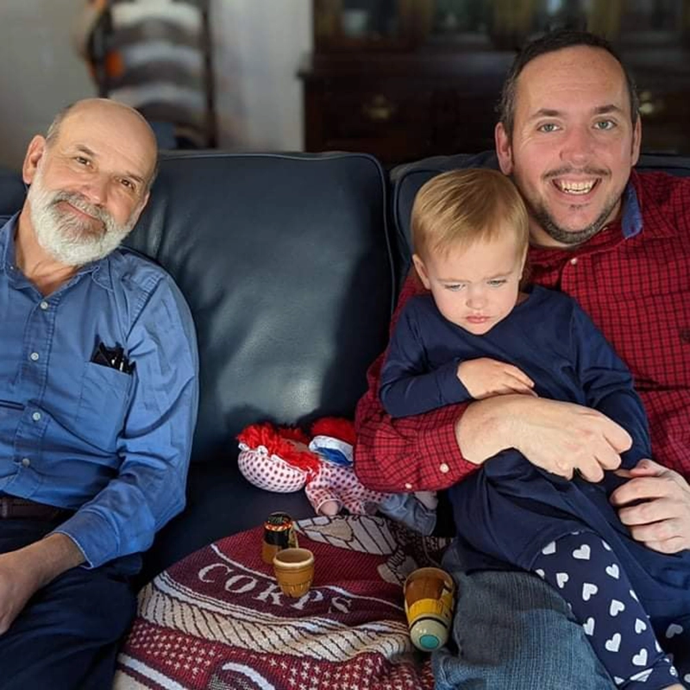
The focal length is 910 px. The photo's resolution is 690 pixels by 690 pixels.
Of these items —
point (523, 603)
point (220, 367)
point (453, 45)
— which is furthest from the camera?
point (453, 45)

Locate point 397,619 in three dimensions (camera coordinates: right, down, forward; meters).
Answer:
(0.08, 0.41, 1.36)

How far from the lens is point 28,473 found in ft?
4.97

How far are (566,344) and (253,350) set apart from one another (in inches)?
24.8

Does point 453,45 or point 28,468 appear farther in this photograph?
point 453,45

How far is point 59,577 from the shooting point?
54.2 inches

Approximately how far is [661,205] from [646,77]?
8.21ft

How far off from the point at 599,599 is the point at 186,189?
1.10 metres

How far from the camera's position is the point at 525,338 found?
1.46m

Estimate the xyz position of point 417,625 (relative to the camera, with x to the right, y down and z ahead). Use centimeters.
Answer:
(10, 40, 130)

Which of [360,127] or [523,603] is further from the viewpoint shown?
[360,127]

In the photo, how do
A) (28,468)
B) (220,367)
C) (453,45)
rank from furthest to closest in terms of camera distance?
(453,45) > (220,367) > (28,468)

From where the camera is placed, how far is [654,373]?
1.55 meters

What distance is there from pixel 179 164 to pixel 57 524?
2.47ft

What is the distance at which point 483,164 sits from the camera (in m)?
1.79

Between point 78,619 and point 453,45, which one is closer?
point 78,619

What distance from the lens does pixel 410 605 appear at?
4.37ft

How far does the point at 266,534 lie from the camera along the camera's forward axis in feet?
4.79

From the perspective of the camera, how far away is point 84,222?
1.59 meters

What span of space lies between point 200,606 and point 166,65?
3232 millimetres

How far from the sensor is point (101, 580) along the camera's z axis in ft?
4.57

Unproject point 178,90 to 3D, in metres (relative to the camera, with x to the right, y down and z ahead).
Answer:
(-0.76, -1.16, 4.13)

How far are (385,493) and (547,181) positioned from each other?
62 cm
